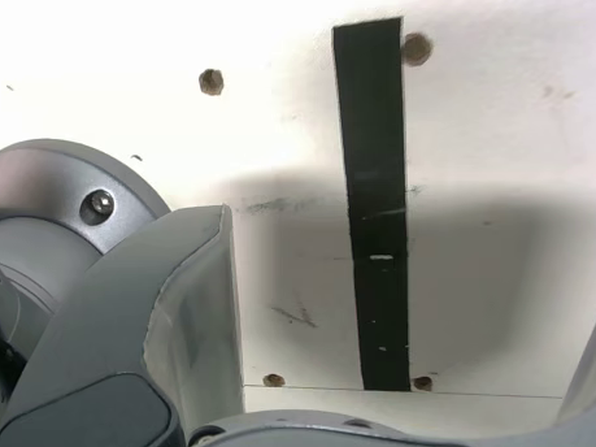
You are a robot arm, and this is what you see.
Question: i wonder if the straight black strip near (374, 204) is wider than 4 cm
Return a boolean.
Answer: false

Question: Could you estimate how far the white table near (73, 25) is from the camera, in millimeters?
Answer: It's 169 mm away.

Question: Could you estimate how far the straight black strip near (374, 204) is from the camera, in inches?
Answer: Its depth is about 7.0 in.

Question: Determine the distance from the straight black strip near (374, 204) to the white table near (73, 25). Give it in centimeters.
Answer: About 12.0 cm, straight-line.

